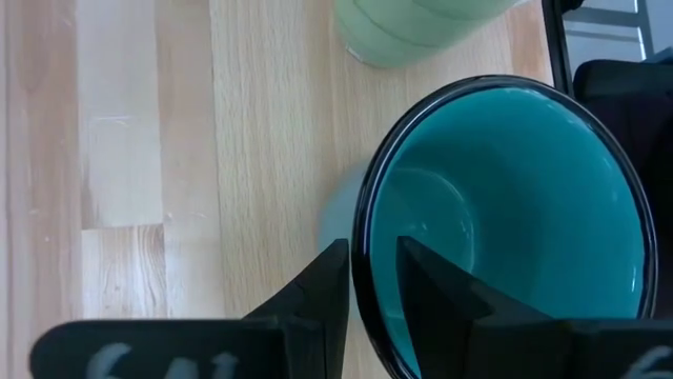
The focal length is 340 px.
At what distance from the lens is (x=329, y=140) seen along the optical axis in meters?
0.230

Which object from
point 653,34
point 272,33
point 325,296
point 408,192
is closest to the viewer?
point 325,296

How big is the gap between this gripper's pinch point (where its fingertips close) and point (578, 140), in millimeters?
88

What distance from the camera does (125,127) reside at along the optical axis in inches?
7.85

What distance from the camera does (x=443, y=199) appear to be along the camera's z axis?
17.8 cm

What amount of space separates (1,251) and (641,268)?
0.294m

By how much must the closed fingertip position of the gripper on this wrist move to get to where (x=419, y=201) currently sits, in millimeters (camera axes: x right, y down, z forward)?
(32, -15, 70)

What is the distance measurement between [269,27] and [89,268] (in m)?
0.182

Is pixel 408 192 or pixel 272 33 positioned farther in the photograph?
pixel 272 33

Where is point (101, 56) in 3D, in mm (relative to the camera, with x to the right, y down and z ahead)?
(-141, -81, 199)

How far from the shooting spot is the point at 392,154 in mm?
99

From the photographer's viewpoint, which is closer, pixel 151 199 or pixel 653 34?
pixel 151 199

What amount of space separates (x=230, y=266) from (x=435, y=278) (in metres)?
0.161

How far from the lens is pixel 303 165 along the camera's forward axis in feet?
0.734

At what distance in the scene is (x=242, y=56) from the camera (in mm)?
220

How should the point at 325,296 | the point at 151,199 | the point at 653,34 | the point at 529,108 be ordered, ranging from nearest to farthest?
the point at 325,296 < the point at 529,108 < the point at 151,199 < the point at 653,34

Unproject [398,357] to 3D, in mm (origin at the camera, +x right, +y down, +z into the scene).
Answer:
(16, 44, 91)

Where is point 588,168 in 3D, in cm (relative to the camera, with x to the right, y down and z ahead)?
(9.5, -0.9, 12.9)

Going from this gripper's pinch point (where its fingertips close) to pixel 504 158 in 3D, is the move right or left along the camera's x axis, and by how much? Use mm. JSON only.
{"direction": "right", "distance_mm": 61}

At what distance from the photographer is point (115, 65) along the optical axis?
201 millimetres

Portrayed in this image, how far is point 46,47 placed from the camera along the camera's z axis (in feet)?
0.631

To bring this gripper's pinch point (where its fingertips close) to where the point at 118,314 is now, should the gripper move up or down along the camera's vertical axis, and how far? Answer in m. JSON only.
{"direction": "down", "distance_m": 0.049}

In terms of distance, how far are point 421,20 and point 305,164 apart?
0.109 m

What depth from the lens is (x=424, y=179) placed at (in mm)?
178

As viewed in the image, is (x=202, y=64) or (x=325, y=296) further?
(x=202, y=64)

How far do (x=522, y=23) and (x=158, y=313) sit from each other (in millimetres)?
337

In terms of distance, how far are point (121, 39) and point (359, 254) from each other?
206 mm
